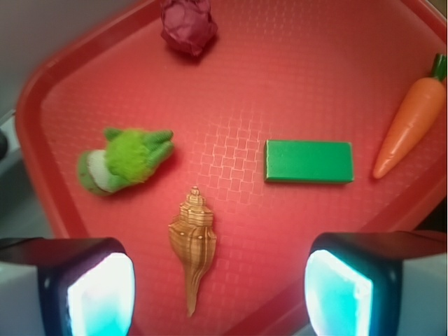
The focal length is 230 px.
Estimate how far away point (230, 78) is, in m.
0.203
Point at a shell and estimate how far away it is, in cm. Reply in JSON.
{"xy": [192, 247], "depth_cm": 14.1}
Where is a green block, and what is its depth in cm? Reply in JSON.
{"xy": [309, 162], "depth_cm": 16.1}
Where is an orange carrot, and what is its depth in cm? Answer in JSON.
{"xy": [410, 125], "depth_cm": 15.7}
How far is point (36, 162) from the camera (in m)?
0.190
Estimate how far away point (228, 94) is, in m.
0.199
